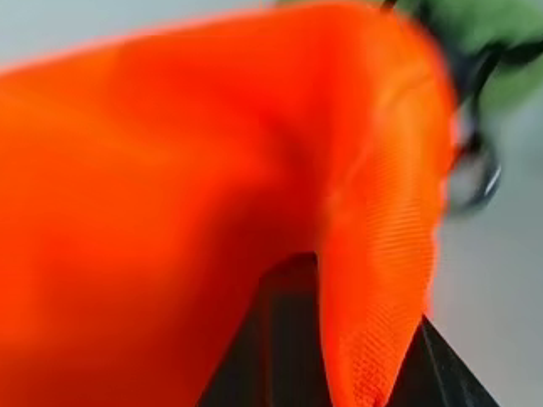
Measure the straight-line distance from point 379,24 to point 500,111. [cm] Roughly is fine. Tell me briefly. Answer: roughly 9 cm
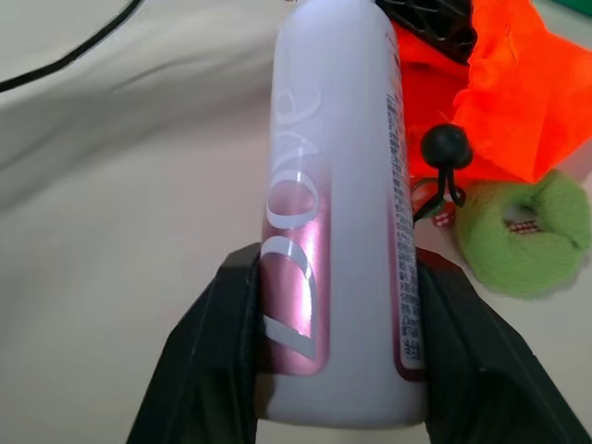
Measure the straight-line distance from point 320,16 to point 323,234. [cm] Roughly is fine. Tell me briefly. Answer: roughly 6 cm
